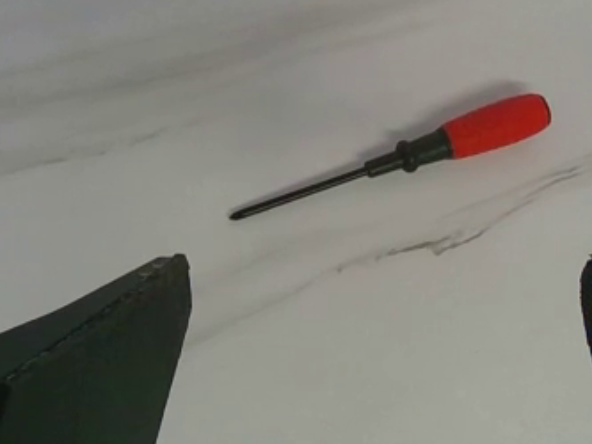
A string stretched from the spot at pixel (459, 224) to the spot at pixel (400, 95) would measure 0.07 m.
A string stretched from the spot at pixel (93, 54) to the spot at pixel (136, 166) would measure 0.06 m.
A string stretched from the spot at pixel (244, 318) to the spot at pixel (171, 423) would measure 0.05 m.
